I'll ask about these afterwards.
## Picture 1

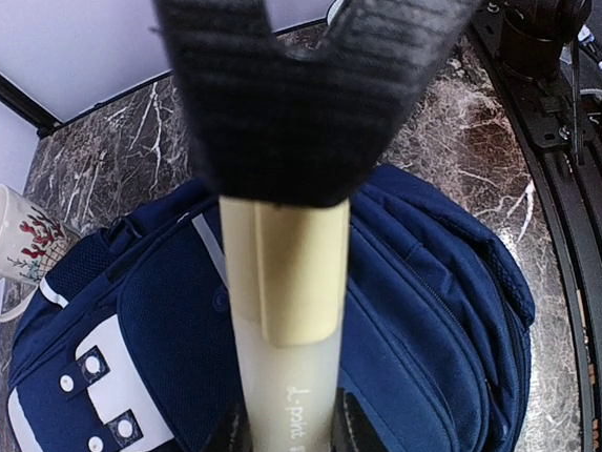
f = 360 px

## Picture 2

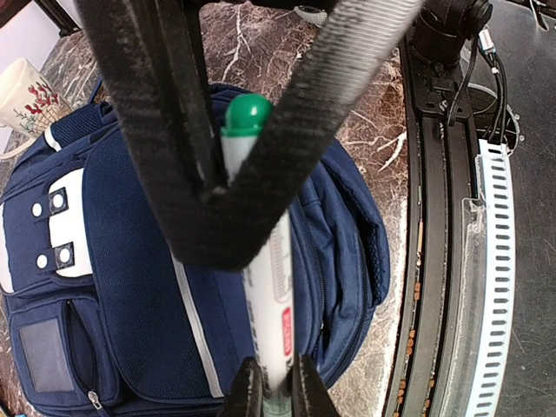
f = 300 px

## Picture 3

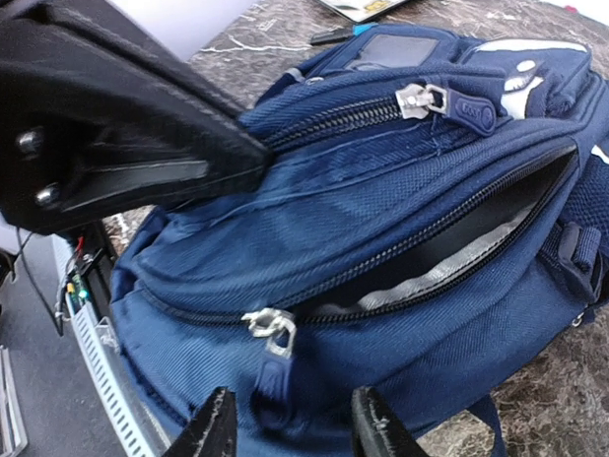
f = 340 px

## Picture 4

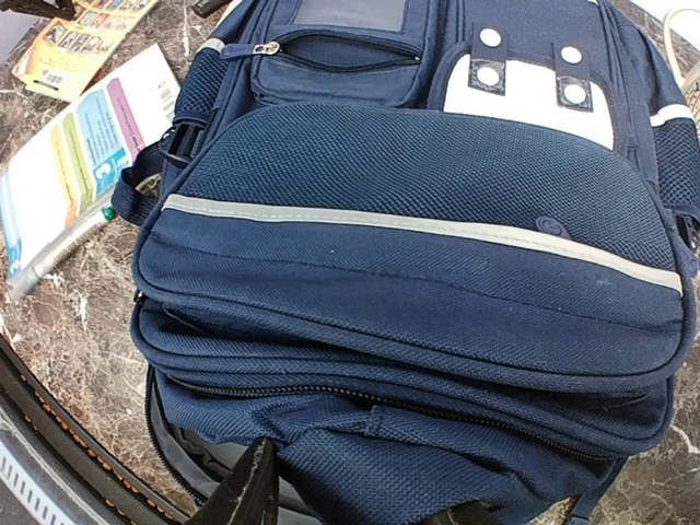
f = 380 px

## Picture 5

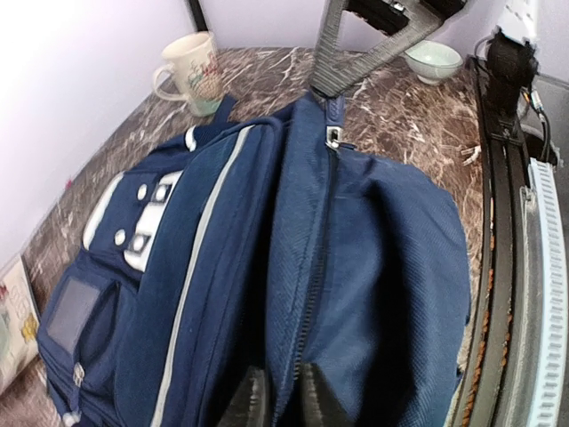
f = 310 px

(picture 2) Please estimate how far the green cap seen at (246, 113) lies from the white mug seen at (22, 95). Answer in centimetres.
About 40.0 cm.
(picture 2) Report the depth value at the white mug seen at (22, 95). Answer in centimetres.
Around 26.7 cm.
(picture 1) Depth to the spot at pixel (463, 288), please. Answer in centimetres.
I'd say 18.2 cm.
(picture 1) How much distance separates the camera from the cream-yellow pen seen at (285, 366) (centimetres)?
It's about 6.7 cm away.
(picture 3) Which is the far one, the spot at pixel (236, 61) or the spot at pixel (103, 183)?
The spot at pixel (236, 61).
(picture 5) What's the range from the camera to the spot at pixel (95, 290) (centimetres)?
Around 28.6 cm.
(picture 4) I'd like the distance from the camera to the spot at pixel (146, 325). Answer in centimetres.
It's roughly 12.5 cm from the lens.
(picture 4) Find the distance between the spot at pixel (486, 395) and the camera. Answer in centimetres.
Looks like 9.4 cm.
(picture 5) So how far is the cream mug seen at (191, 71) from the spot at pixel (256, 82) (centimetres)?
The distance is about 16.5 cm.
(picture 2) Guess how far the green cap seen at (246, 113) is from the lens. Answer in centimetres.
Maybe 5.0 cm.
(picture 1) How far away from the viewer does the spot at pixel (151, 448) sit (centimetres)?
I'd estimate 21.1 cm.
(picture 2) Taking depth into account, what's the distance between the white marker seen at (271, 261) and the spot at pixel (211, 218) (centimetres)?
1.6 cm
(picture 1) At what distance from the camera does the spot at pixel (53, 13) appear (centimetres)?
Roughly 38.3 cm from the viewpoint.
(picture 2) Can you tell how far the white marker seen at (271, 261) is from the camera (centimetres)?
Approximately 6.0 cm.
